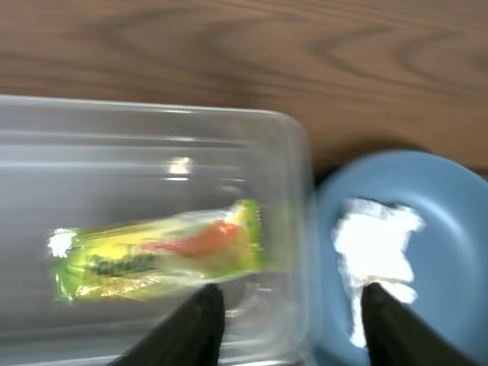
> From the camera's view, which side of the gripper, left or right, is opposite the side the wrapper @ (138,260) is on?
right
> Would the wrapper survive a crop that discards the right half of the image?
yes
